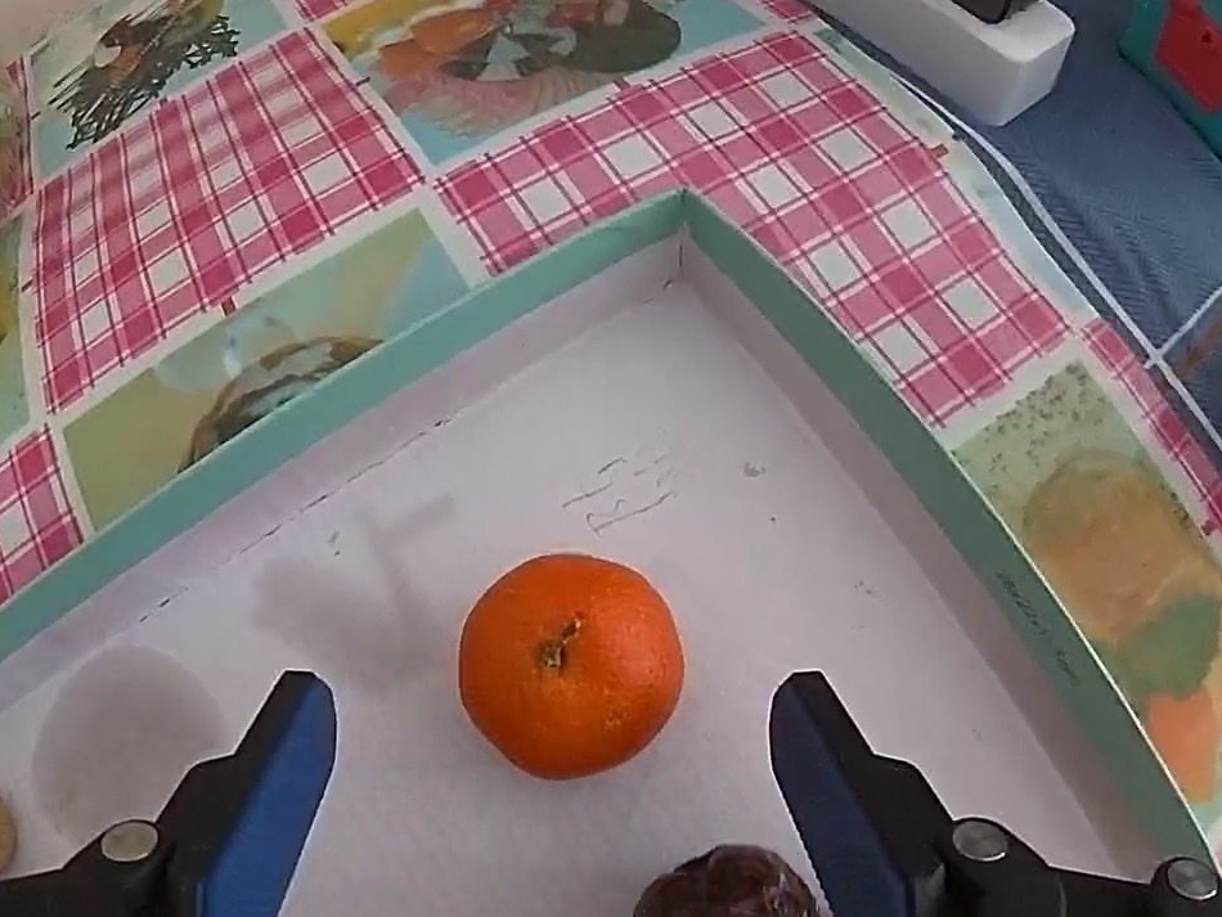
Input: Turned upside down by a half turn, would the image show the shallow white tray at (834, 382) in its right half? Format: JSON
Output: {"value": "no"}
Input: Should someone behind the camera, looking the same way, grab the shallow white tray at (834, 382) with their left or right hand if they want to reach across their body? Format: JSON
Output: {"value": "left"}
